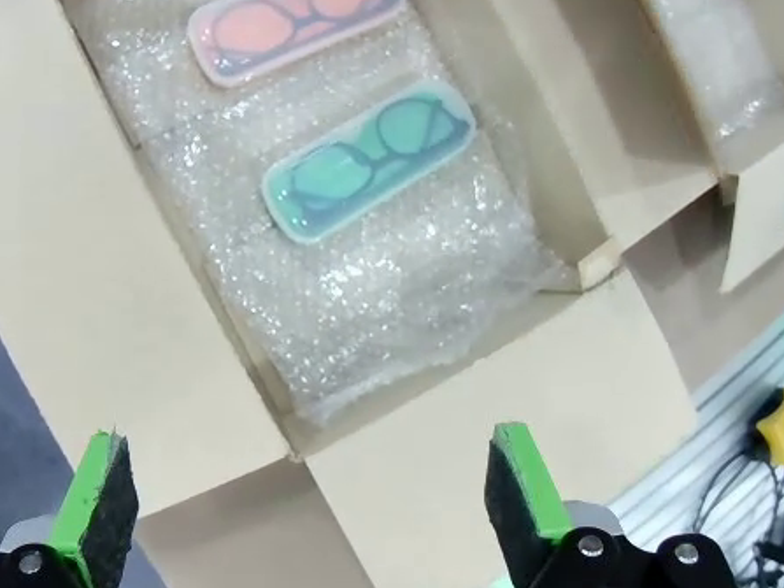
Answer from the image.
1. What's the distance to the green case @ x=370, y=162 from the camera position? (Unit: mm) Format: JSON
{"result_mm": 429}
2. wondering how long the green case @ x=370, y=162 is
(Unit: mm) Format: JSON
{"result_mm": 160}
3. What's the z-distance of the pink case @ x=295, y=13 from the camera? (Unit: mm) Format: JSON
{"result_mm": 434}
